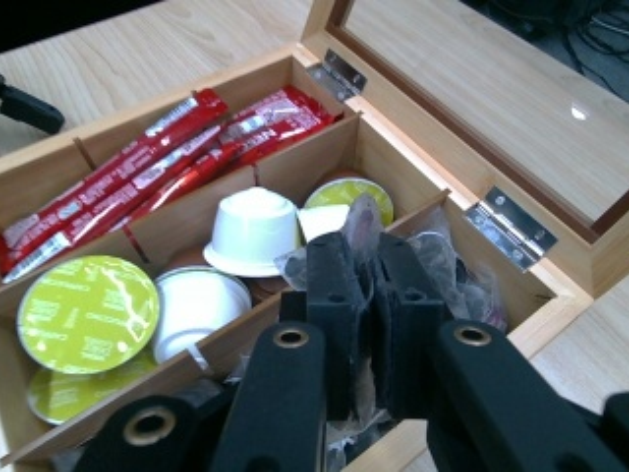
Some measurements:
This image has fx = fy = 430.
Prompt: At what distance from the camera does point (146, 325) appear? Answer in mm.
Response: approx. 184 mm

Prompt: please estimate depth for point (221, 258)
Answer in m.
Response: approx. 0.206 m

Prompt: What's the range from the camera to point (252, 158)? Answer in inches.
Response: approx. 9.4 in

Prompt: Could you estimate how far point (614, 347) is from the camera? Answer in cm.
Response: approx. 24.4 cm

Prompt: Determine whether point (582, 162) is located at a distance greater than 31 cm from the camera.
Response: nope

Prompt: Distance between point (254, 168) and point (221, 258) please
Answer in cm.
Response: approx. 5.1 cm

